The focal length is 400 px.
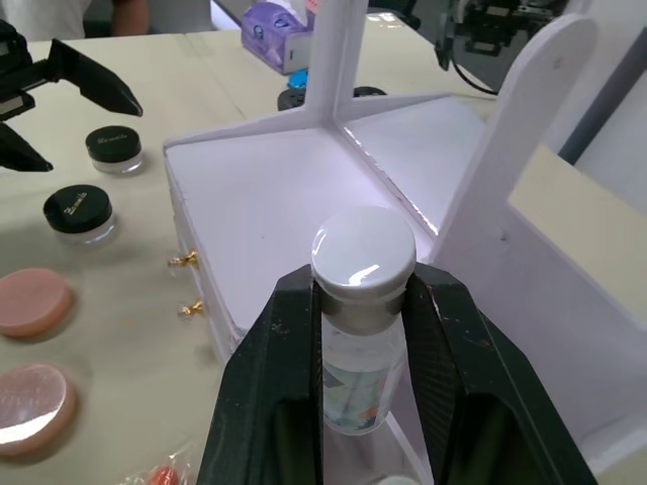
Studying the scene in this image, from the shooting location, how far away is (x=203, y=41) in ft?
2.14

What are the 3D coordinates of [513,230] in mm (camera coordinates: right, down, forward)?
(119, -5, 246)

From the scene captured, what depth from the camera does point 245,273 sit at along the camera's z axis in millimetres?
203

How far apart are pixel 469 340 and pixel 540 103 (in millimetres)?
115

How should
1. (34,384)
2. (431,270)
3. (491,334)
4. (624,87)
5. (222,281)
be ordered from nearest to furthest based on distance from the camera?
(491,334) < (431,270) < (222,281) < (34,384) < (624,87)

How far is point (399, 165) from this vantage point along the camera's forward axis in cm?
27.2

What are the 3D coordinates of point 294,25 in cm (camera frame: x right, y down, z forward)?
(-4.3, -31.8, 58.6)

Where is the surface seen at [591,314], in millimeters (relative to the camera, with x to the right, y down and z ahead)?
(147, 41, 213)

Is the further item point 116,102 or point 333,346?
point 116,102

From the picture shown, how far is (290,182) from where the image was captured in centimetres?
25.8

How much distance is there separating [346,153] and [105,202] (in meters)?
0.22

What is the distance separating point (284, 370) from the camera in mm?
61

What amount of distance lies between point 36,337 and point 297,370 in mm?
309

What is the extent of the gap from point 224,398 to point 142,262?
1.041 ft

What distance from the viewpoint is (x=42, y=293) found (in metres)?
0.30

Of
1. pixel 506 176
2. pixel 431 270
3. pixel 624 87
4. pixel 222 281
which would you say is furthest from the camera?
pixel 624 87

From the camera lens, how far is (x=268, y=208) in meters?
0.24

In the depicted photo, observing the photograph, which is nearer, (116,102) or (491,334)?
(491,334)

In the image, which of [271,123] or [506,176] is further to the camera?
[271,123]

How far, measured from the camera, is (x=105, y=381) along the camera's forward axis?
0.895ft

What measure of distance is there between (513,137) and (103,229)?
33.8 centimetres

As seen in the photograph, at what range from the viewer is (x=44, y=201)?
1.225ft

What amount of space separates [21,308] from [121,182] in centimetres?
16.2
